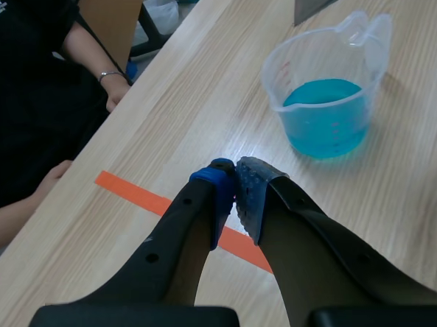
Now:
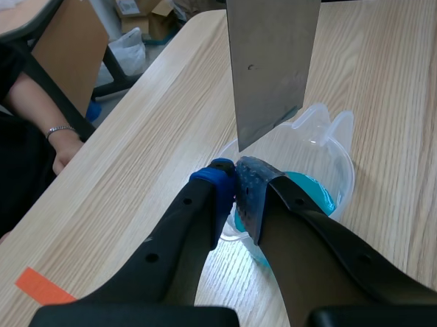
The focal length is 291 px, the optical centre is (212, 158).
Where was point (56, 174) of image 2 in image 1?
[109, 112]
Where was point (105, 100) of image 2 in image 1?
[140, 60]
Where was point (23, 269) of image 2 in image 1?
[98, 173]
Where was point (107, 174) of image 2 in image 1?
[162, 98]
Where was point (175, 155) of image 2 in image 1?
[223, 80]
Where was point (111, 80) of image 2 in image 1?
[146, 39]
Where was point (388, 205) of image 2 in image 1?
[420, 107]
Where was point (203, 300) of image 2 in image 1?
hidden
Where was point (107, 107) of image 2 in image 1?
[143, 66]
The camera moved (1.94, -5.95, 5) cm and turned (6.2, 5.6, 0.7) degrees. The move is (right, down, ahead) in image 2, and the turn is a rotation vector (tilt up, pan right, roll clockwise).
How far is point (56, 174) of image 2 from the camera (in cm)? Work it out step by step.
Same point in image 1: (109, 112)
Lens distortion: small
Without the rotation = (109, 112) rotated by (-6.2, -5.6, -0.7) degrees = (77, 144)
Disparity in y = 144 − 174 = -30 px
Pixels from centre = 144 − 158 = -14 px
Depth = (focal length × move down − pixels from centre × move ahead) ÷ disparity = (291 × (-5.95) − (-14) × 5) ÷ (-30) = (-1731.45 − (-70)) ÷ (-30) = -1661.45 ÷ (-30) = 55.4 cm
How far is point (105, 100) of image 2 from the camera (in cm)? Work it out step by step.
Same point in image 1: (140, 60)
Lens distortion: small
Without the rotation = (140, 60) rotated by (-6.2, -5.6, -0.7) degrees = (111, 93)
Disparity in y = 93 − 100 = -7 px, too small to triangulate
Depth ≈ 181.3 cm
